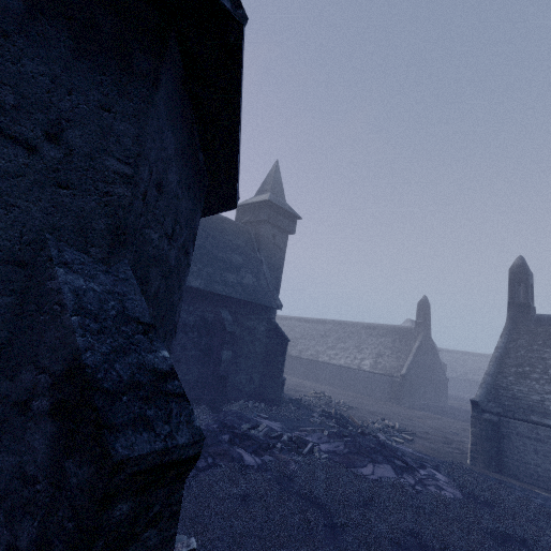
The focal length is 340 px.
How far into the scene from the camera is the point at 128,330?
7.53 feet

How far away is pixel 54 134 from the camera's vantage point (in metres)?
2.33

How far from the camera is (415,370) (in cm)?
4069

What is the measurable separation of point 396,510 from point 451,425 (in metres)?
23.8

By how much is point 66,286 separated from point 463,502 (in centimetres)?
1505

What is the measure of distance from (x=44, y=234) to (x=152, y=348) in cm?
109

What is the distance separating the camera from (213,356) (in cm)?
2079

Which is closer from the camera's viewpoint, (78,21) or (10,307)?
(10,307)

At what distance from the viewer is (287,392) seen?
3332cm

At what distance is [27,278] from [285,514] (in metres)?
9.95

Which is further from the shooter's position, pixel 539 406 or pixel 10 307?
pixel 539 406

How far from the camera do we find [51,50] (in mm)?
2320

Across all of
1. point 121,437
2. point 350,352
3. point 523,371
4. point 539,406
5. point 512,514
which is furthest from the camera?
point 350,352

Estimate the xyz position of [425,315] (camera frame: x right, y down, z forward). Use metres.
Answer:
(18.67, 4.95, 44.12)

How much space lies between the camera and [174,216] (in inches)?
167

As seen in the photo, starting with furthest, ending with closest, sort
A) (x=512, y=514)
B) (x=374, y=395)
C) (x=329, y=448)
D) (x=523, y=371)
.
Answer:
(x=374, y=395)
(x=523, y=371)
(x=329, y=448)
(x=512, y=514)

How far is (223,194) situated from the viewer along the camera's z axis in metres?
6.21

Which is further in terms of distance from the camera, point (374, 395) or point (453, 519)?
point (374, 395)

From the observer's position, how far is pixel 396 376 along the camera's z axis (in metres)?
38.9

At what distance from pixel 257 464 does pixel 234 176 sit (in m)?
11.6

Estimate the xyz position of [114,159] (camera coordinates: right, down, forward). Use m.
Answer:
(-1.28, -0.92, 2.63)

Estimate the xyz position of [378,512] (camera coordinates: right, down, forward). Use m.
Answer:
(2.92, 6.74, 10.19)

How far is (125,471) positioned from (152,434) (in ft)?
0.74
